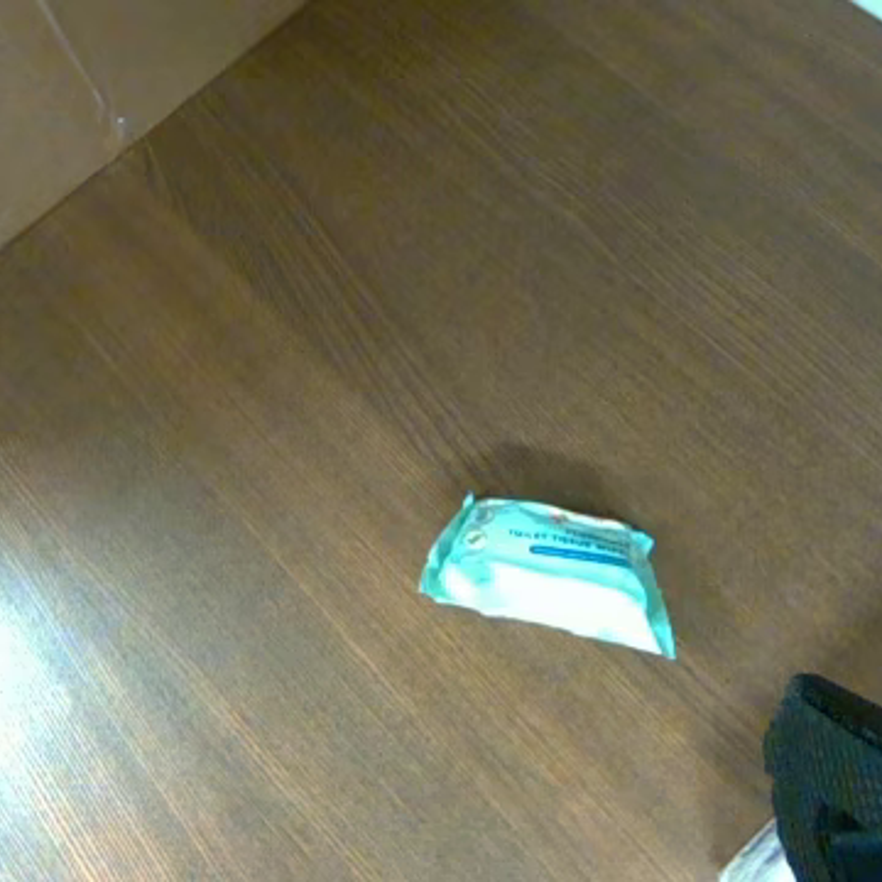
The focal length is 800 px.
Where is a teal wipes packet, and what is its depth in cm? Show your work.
Position in the image: (542, 564)
Edges: (437, 542), (659, 593)
Size in the image = √((659 - 437)² + (593 - 542)²) = 228 px
Actual size ≈ 11.2 cm
Distance = focal length × actual size / size in the image = 800 × 11.2 / 228 = 39.3 cm
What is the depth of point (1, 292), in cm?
52.2
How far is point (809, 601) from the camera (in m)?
0.417
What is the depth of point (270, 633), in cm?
44.1
